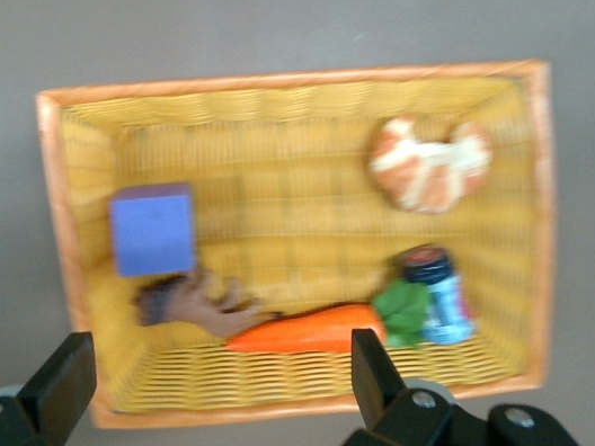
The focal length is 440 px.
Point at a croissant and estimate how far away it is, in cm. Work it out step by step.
Location: (425, 176)
Opposite edges: (371, 160), (487, 170)
Apparent size = sqrt((487 - 371)^2 + (170 - 160)^2) = 116 px
Real size: about 9.6 cm
Depth = focal length * real size / apparent size = 440 * 9.6 / 116 = 36.4 cm
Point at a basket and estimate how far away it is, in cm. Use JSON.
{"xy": [294, 220], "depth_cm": 40.9}
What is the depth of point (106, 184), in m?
0.377
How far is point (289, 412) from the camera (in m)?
0.366
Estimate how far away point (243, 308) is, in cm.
40.6
